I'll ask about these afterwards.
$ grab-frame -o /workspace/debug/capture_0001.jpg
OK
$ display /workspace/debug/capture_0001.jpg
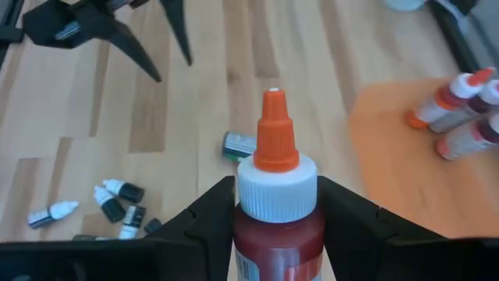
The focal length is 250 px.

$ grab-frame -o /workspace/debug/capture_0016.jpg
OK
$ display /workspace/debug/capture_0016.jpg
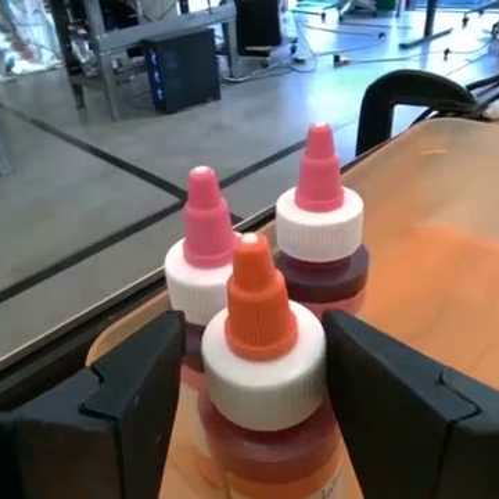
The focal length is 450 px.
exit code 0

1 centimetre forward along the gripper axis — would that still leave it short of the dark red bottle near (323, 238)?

Yes.

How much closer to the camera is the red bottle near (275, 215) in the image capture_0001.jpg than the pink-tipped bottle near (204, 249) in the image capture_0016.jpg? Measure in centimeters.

3.3 centimetres.

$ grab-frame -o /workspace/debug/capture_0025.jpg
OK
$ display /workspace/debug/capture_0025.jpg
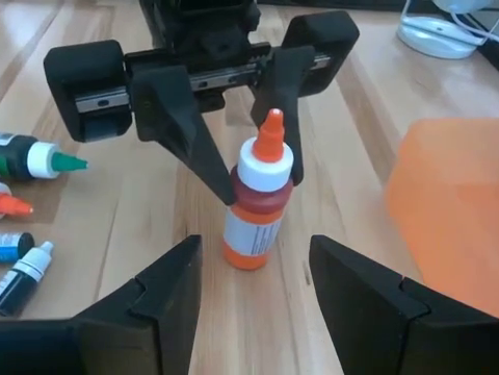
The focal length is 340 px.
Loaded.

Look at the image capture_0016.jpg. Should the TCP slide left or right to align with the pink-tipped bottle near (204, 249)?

Left.

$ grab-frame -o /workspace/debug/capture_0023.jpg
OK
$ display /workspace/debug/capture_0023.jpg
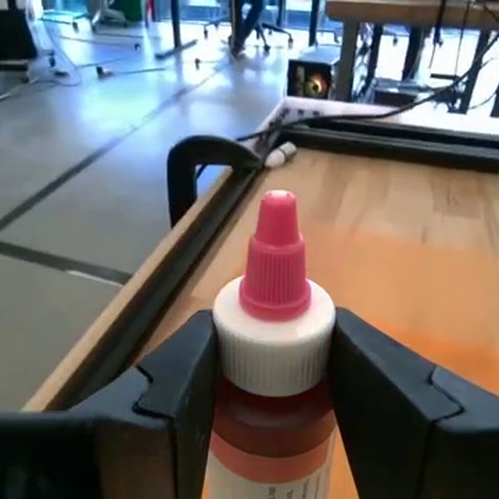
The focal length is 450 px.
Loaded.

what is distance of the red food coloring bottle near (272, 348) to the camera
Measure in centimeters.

Around 8.9 centimetres.

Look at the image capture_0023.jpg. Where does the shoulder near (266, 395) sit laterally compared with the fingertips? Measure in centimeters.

Left by 0.3 centimetres.

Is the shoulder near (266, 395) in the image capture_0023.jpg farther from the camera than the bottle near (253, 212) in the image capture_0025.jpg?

No.

